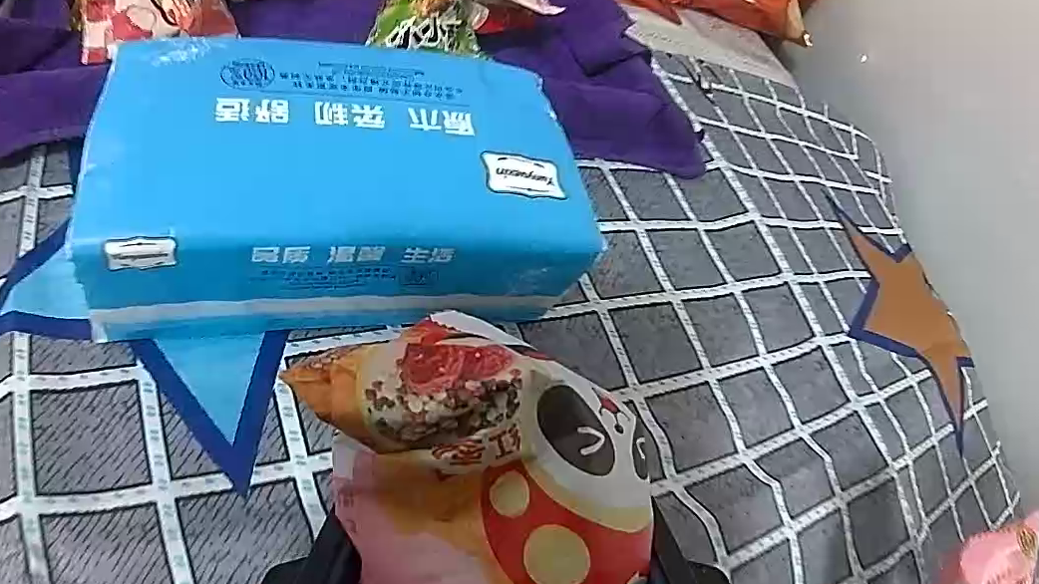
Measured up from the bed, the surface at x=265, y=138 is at 57 mm.
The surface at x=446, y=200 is 54 mm above the bed.
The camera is 177 mm above the bed.
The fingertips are 54 mm off the bed.
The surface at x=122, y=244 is 52 mm above the bed.
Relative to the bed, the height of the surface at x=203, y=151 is 56 mm.
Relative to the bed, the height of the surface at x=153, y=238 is 53 mm.
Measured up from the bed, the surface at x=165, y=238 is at 52 mm.
